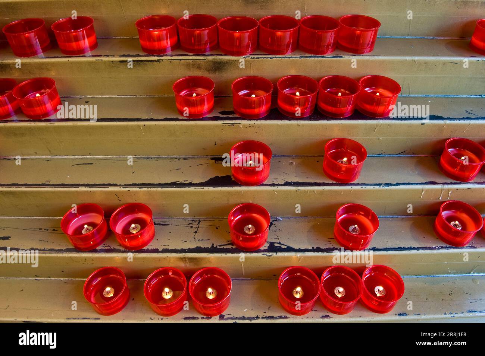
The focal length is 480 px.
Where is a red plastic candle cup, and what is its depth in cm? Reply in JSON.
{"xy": [107, 291], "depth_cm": 63.9}
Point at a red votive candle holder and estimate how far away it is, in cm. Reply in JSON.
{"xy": [210, 291], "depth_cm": 63.4}
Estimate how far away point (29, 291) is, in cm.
66.9
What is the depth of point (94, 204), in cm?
66.4
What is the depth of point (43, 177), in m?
0.677
